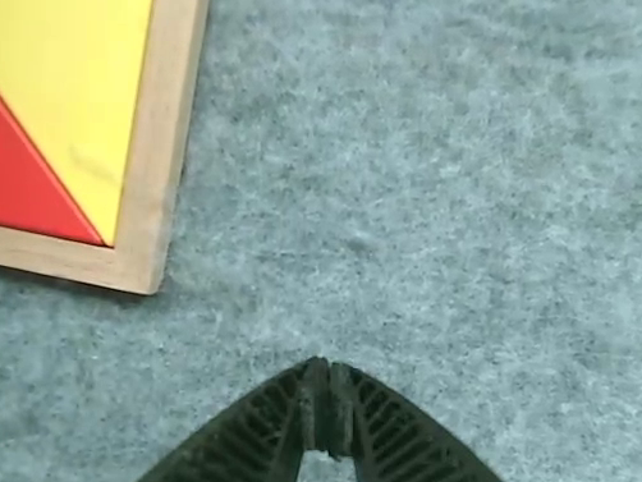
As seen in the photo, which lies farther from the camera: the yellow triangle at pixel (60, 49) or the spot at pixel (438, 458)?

The yellow triangle at pixel (60, 49)

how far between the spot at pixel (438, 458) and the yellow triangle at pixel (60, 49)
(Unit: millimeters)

124 millimeters

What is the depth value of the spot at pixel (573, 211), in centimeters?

14.6 centimeters

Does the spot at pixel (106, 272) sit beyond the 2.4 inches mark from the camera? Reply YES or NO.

YES

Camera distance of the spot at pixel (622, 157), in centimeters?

14.5 centimeters

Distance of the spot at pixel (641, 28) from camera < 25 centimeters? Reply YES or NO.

YES

